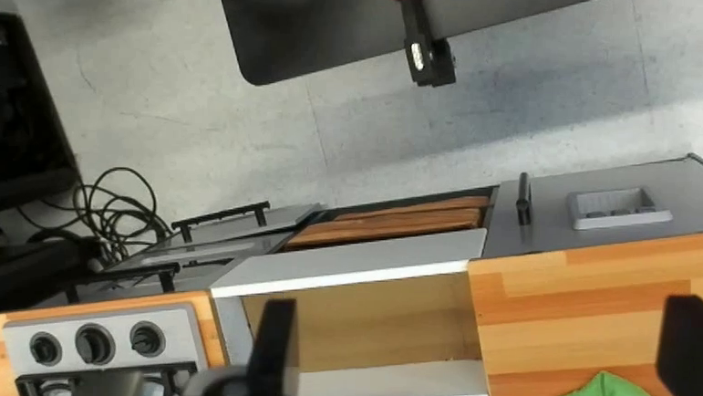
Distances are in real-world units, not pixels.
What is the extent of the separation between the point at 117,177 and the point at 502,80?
894mm

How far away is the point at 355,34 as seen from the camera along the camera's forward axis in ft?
2.024

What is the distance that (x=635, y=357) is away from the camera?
70.2 centimetres

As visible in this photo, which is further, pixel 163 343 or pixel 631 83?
pixel 631 83

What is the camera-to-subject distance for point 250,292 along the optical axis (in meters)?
0.877

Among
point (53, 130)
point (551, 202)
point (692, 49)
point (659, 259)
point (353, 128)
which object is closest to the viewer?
point (659, 259)

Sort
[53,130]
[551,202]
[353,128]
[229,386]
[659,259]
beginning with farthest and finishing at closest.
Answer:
[53,130] > [353,128] > [551,202] > [659,259] > [229,386]

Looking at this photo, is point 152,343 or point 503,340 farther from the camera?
point 152,343

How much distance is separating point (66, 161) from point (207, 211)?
0.352 meters

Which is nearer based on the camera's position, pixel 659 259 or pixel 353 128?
pixel 659 259

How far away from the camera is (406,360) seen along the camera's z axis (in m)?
0.866

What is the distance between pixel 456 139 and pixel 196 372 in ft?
2.317

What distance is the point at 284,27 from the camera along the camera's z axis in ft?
2.073

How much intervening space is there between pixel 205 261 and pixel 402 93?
52.5 centimetres

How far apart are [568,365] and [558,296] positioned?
0.081 m

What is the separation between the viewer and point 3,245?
1.642 metres

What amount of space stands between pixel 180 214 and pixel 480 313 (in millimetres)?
980

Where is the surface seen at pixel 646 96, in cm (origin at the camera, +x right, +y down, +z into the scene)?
(53.4, -18.3, 121.2)

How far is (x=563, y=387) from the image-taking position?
28.64 inches

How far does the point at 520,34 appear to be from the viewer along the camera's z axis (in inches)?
49.49

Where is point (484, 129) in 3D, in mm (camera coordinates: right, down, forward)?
(260, -133, 1311)

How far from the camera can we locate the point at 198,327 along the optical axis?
87.3cm

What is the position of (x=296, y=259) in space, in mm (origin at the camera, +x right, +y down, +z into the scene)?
(-79, 90, 970)
